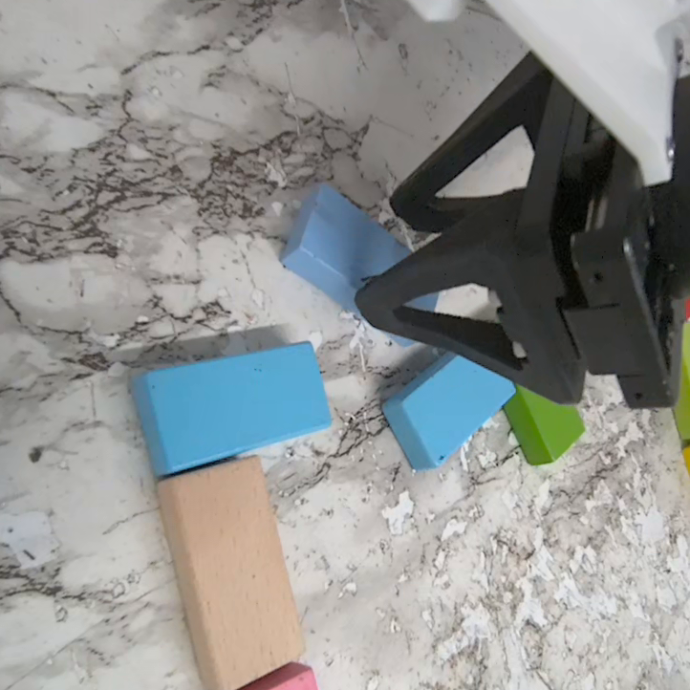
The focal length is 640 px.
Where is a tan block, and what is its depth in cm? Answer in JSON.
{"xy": [216, 502], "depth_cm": 19.2}
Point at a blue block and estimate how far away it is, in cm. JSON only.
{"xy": [229, 406], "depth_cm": 19.9}
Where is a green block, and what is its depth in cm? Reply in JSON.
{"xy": [548, 426], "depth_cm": 28.1}
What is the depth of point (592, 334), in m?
0.159
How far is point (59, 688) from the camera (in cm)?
17.3
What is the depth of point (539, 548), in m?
0.289
